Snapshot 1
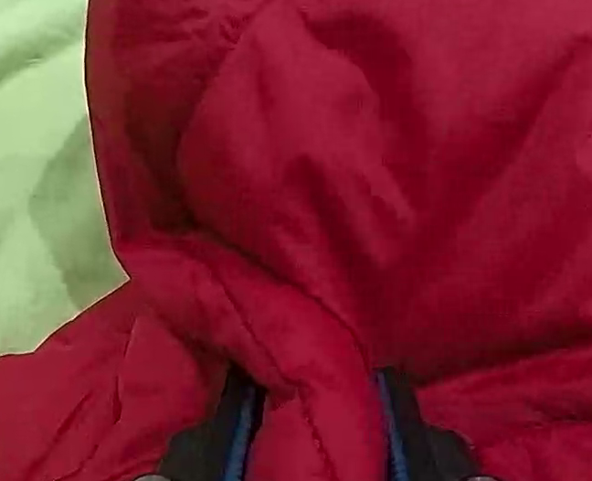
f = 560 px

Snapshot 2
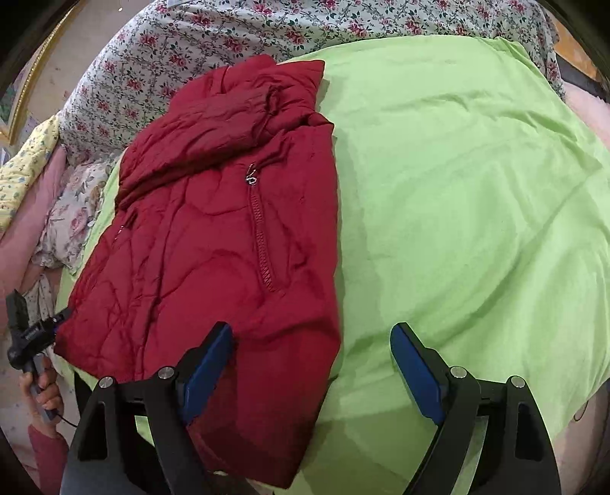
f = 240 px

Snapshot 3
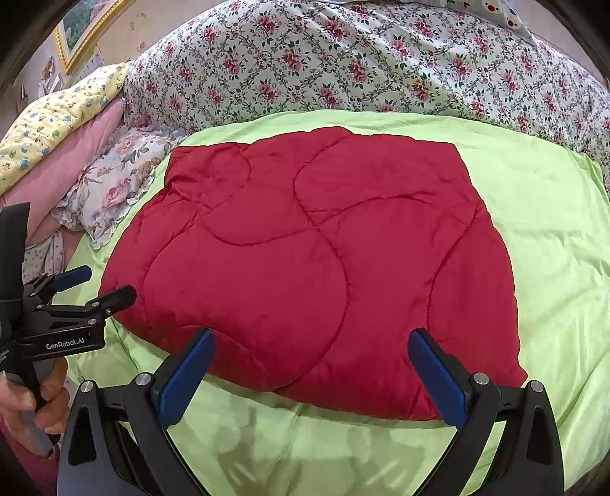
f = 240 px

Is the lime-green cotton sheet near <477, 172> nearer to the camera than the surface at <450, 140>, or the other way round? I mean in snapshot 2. It's the lime-green cotton sheet near <477, 172>.
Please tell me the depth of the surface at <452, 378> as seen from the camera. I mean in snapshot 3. 0.065 metres from the camera.
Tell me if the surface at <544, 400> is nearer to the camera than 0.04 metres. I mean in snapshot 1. no
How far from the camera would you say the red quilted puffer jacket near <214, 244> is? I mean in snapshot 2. It's 0.212 metres away.
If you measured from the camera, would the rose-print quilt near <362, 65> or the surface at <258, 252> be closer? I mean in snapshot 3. Should be the surface at <258, 252>.
